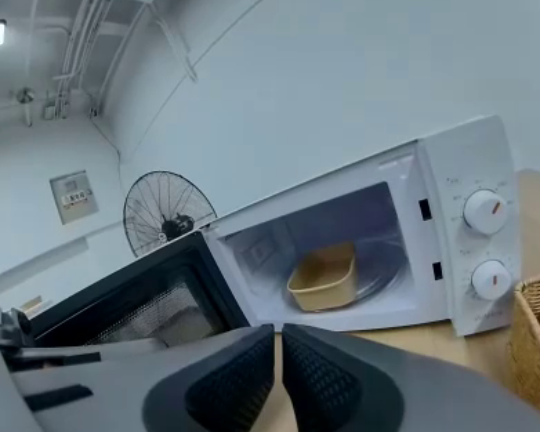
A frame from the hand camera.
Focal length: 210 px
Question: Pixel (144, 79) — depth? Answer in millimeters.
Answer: 1749 millimeters

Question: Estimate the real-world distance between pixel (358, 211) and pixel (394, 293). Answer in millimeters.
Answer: 248 millimeters

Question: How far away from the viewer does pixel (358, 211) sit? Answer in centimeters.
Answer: 49.1 centimeters

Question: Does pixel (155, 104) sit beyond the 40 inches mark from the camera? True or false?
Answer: true

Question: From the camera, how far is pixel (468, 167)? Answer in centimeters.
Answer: 14.0 centimeters

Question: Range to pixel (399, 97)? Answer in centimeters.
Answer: 71.4 centimeters

